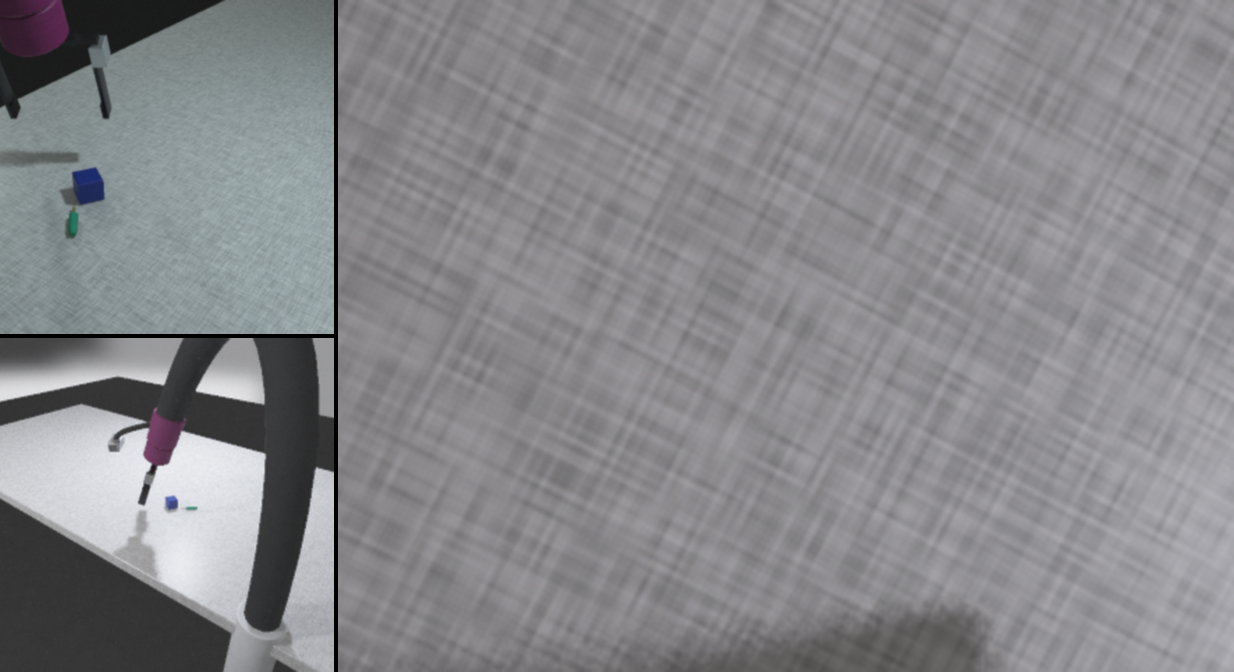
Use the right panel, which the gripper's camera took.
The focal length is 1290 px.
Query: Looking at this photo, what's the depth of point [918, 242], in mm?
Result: 193 mm
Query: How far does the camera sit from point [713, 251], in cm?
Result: 19.2 cm
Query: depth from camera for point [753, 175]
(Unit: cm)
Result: 19.3 cm
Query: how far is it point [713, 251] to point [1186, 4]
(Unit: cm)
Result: 8.0 cm
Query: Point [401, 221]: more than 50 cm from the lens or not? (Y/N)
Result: N
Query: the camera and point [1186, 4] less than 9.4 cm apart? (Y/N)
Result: N
